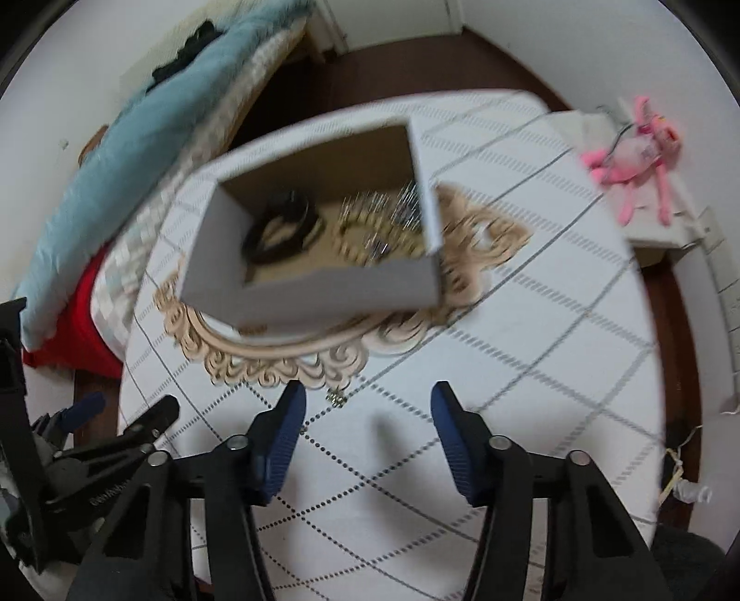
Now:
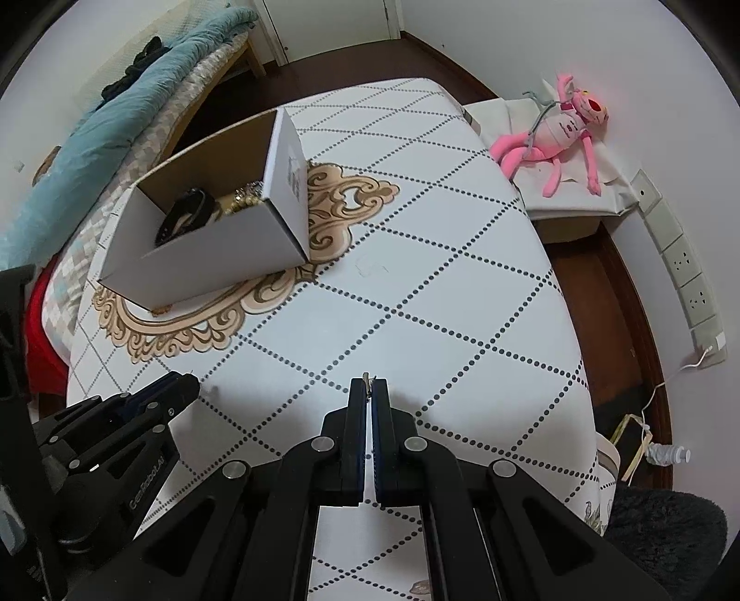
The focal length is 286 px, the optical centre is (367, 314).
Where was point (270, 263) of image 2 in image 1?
[402, 304]
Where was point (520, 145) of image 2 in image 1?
[599, 166]
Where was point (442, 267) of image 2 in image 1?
[573, 326]
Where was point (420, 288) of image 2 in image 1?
[553, 347]
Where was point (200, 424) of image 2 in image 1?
[306, 464]
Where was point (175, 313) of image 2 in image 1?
[272, 337]
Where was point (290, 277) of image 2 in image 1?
[421, 320]
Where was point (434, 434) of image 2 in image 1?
hidden
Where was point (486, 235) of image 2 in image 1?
[609, 294]
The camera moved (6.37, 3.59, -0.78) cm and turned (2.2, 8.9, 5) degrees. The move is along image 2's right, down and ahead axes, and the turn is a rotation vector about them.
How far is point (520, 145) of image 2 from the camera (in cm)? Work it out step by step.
In image 1: (599, 166)
Lens distortion: too large to triangulate
Depth by eye ≈ 51.6 cm
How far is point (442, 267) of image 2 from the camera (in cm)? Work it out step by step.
In image 1: (573, 326)
Lens distortion: too large to triangulate
Depth by eye ≈ 18.4 cm
